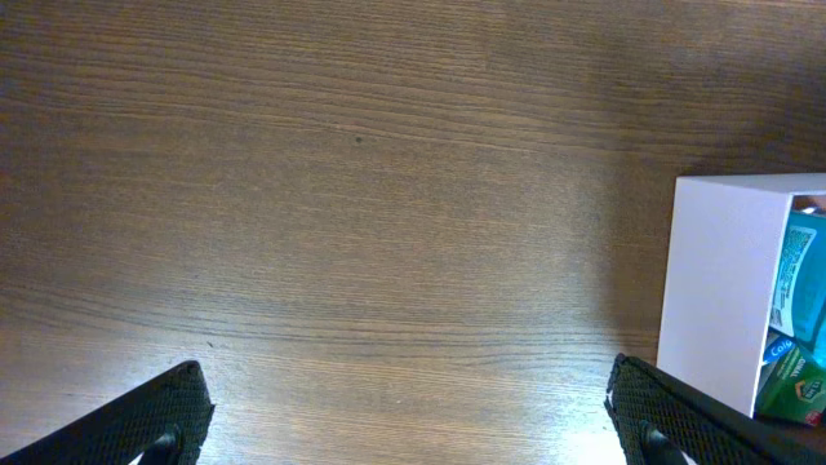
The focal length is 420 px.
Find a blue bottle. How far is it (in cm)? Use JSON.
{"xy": [798, 311], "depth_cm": 21.2}
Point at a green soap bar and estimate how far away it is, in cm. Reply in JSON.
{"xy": [793, 379], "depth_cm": 29.7}
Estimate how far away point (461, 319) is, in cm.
32.3
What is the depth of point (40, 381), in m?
0.342
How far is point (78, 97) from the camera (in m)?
0.293
